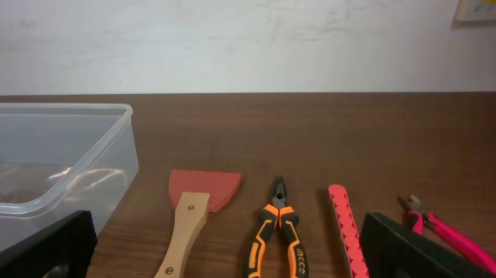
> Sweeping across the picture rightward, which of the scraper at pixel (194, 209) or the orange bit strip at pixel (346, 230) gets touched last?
the orange bit strip
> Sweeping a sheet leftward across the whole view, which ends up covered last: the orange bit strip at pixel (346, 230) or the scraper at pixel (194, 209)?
the scraper
